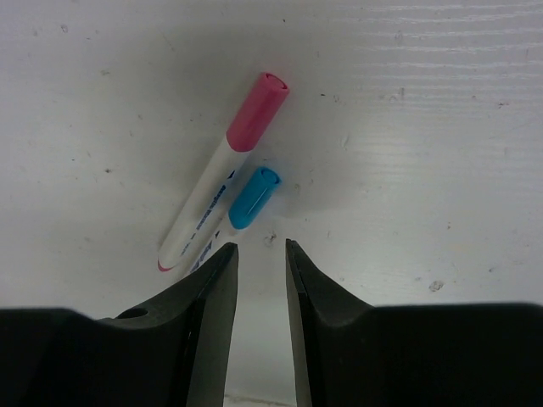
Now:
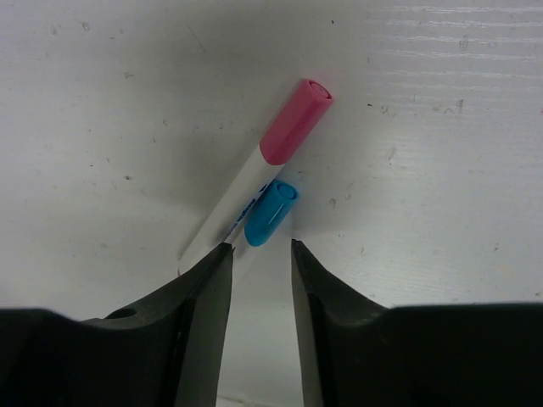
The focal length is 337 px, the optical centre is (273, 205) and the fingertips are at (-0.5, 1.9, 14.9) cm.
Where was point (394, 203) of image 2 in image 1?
[353, 186]
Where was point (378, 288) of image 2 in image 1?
[347, 271]
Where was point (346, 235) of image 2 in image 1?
[312, 219]
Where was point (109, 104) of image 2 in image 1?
[88, 101]
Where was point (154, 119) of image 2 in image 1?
[131, 113]
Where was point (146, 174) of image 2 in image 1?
[124, 166]
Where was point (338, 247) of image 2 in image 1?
[306, 231]
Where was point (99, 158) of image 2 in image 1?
[80, 153]
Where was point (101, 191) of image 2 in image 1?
[83, 184]
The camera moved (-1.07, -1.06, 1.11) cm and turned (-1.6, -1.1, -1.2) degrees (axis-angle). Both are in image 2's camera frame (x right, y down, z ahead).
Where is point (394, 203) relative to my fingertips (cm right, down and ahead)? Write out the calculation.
Same point in image 1: (353, 186)
Lens distortion: small
With the camera's turn undone = (353, 186) rotated by (1.6, 1.1, 1.2) degrees = (361, 178)
Shift in x = 361 − 394 = -33 px
Pixels from centre = 361 − 273 = 88 px
Depth = (focal length × move right − pixels from centre × move ahead) ÷ shift = (337 × (-1.07) − 88 × 1.11) ÷ (-33) = (-360.59 − 97.68) ÷ (-33) = -458.27 ÷ (-33) = 13.9 cm
Right of the camera = (x − centre x) × depth ÷ focal length = (394 − 273) × 13.9 ÷ 337 = 5.0 cm
Down from the camera = (y − centre y) × depth ÷ focal length = (203 − 205) × 13.9 ÷ 337 = -0.1 cm
Offset = (right, down, depth) − fingertips = (5.0, -0.1, 13.9) − (-0.5, 1.9, 14.9) = (5.5, -2.0, -1.0) cm
Between the fingers? no
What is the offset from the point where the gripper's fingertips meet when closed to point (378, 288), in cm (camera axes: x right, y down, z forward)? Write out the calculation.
Same point in image 1: (347, 271)
Lens distortion: small
With the camera's turn undone = (347, 271) rotated by (1.6, 1.1, 1.2) degrees = (352, 263)
Shift in x = 352 − 378 = -26 px
Pixels from centre = 352 − 273 = 79 px
Depth = (focal length × move right − pixels from centre × move ahead) ÷ shift = (337 × (-1.07) − 79 × 1.11) ÷ (-26) = (-360.59 − 87.69) ÷ (-26) = -448.28 ÷ (-26) = 17.2 cm
Right of the camera = (x − centre x) × depth ÷ focal length = (378 − 273) × 17.2 ÷ 337 = 5.4 cm
Down from the camera = (y − centre y) × depth ÷ focal length = (288 − 205) × 17.2 ÷ 337 = 4.2 cm
Offset = (right, down, depth) − fingertips = (5.4, 4.2, 17.2) − (-0.5, 1.9, 14.9) = (5.9, 2.3, 2.3) cm
Between the fingers? no
